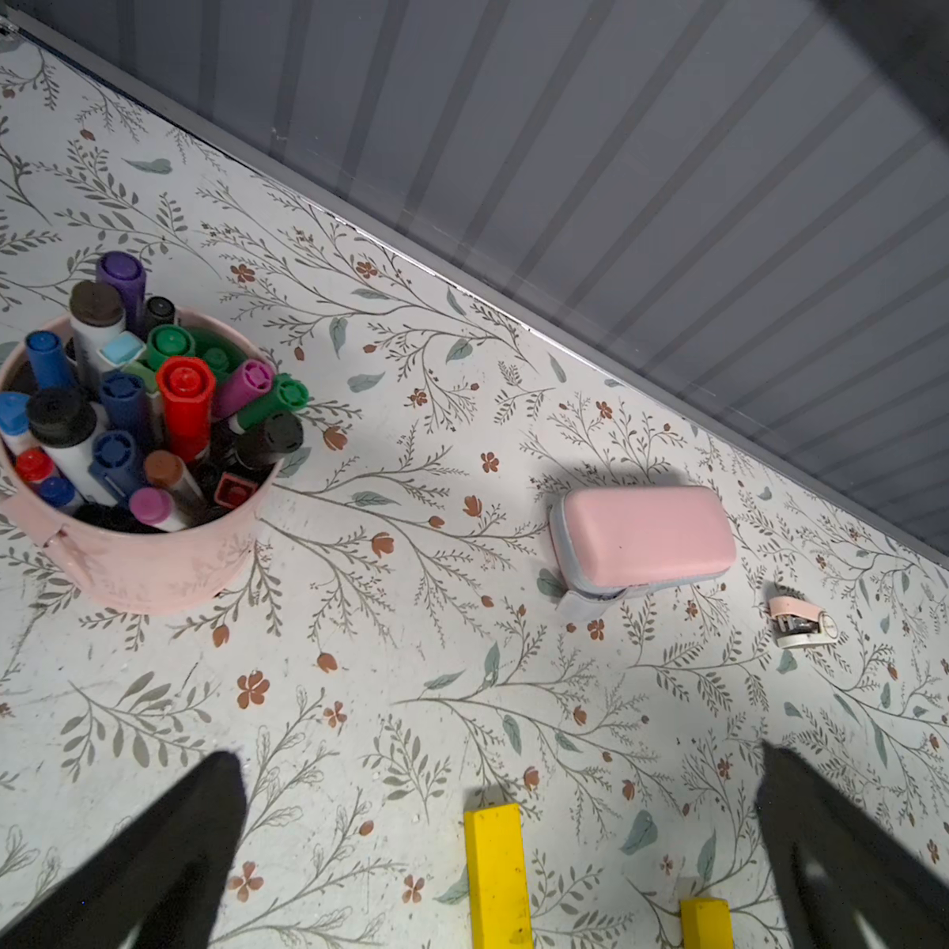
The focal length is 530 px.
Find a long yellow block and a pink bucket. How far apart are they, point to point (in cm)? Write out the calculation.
Long yellow block: at (494, 841), depth ~ 28.7 cm
Pink bucket: at (136, 571), depth ~ 20.3 cm
Gap across the image ~ 20.4 cm
Depth gap = 28.7 - 20.3 = 8.4 cm
Distance = sqrt(gap across the image**2 + depth gap**2) = sqrt(20.4**2 + 8.4**2) = 22.1 cm
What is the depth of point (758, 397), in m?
0.571
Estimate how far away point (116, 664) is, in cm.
25.0
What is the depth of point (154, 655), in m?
0.258
